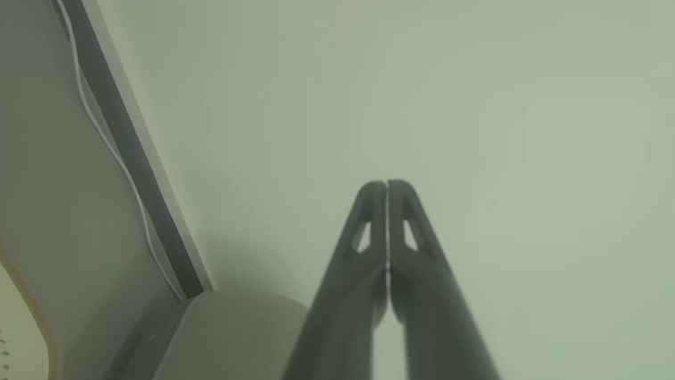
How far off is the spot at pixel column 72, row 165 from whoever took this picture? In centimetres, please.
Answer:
70.0 centimetres
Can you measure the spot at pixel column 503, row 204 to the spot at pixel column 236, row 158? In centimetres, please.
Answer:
46.3 centimetres
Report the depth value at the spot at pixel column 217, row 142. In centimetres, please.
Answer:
75.0 centimetres
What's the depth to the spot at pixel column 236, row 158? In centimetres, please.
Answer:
76.1 centimetres
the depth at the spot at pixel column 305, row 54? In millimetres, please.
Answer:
637 millimetres
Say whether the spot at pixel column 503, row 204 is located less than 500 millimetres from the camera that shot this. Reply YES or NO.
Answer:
NO
